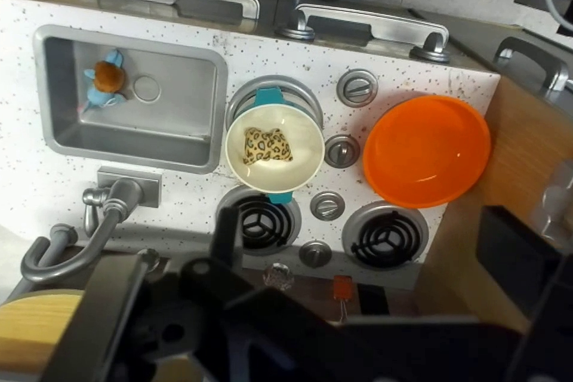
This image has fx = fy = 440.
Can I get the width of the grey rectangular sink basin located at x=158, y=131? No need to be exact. around 9 in
